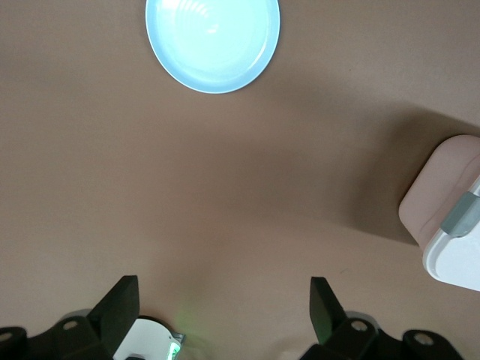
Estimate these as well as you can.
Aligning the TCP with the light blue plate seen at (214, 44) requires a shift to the left.
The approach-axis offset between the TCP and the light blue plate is 0.282 m.
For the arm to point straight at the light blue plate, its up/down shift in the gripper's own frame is 0.241 m up.
